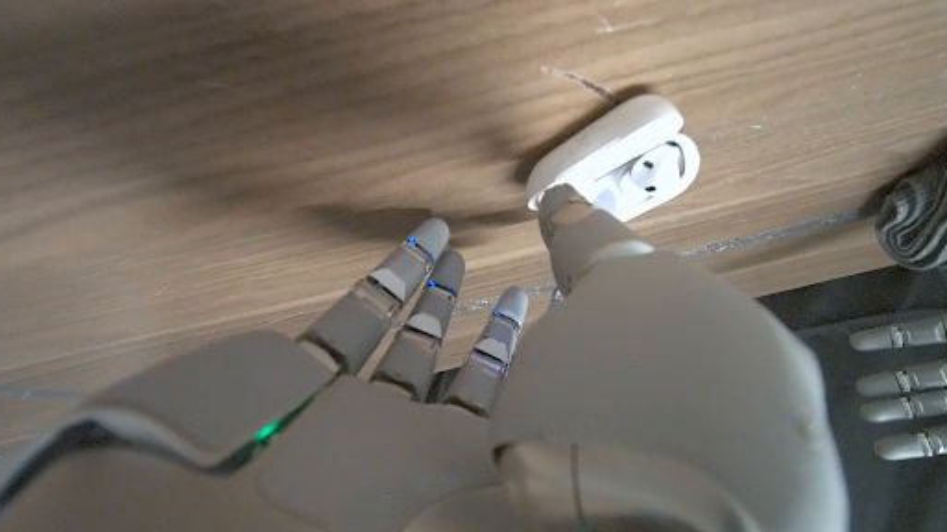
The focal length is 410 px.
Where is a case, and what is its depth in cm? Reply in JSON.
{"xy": [628, 156], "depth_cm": 14.6}
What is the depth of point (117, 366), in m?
0.28
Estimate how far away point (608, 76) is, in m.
0.13
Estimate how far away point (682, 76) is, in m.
0.14
